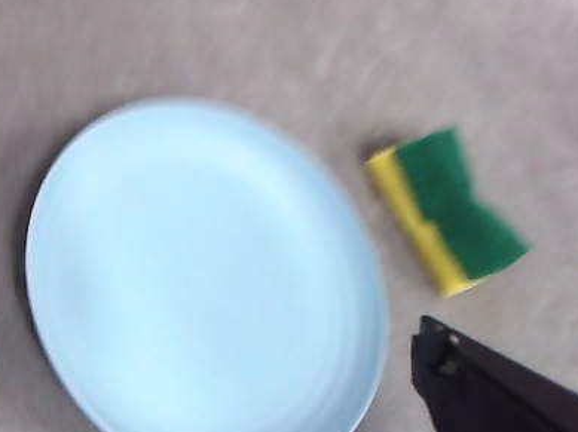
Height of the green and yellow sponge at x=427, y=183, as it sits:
4 centimeters
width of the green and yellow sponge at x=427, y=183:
5 centimeters
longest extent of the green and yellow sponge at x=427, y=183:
10 centimeters
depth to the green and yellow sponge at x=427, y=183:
44 centimeters
